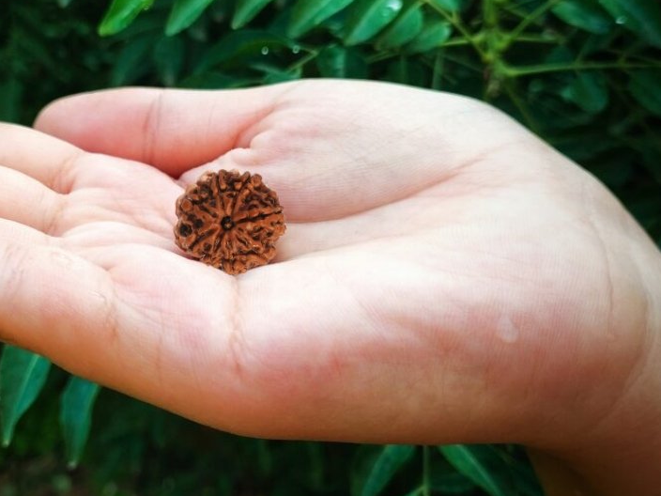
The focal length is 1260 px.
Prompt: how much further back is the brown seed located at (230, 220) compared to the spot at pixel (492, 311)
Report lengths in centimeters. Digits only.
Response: 3

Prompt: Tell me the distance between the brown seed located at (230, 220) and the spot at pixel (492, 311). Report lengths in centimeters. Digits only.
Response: 5

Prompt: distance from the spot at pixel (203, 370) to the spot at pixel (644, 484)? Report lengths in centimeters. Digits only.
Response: 7

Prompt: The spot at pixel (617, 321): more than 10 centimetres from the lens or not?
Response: yes

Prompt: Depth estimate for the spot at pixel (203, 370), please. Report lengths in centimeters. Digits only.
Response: 18

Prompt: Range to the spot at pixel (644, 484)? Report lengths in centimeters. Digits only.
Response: 19

